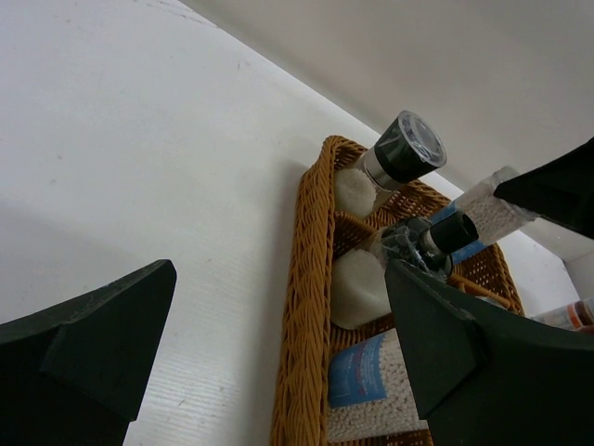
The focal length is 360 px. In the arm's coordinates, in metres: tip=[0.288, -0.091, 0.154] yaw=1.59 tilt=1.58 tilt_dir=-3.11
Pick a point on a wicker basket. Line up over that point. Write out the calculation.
Wicker basket: pixel (327, 232)
Spot straight below the gripper: (166, 368)
Gap right in the picture: about 0.093 m
Gap up in the picture: about 0.115 m
Picture right, in the arm's axes = (cos(yaw), sin(yaw)) = (cos(1.59), sin(1.59)) = (-0.019, 1.000)
Picture up, in the arm's axes = (-sin(yaw), cos(yaw)) = (-1.000, -0.019)
Move = gap right * picture right + gap up * picture up = 0.093 * (-0.019, 1.000) + 0.115 * (-1.000, -0.019) = (-0.117, 0.091) m
New position = tip + move = (0.288, -0.091) + (-0.117, 0.091) = (0.171, 0.000) m
Distance to move = sqrt((-0.117)^2 + 0.091^2) = 0.148 m
Lined up already (within 0.02 m)? 0.148 >= 0.02, so no
